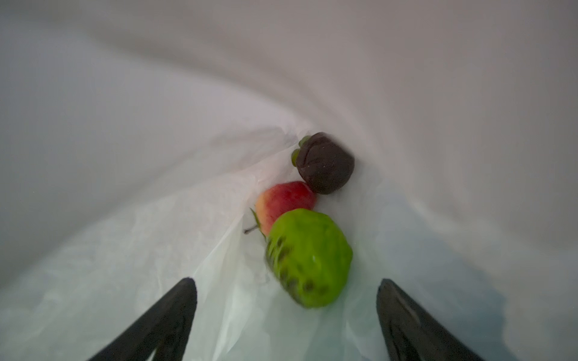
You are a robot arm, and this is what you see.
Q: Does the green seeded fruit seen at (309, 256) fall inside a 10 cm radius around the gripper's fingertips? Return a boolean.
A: True
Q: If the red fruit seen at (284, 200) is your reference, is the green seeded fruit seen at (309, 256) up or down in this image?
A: down
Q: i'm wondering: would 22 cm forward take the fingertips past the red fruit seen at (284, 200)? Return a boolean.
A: True
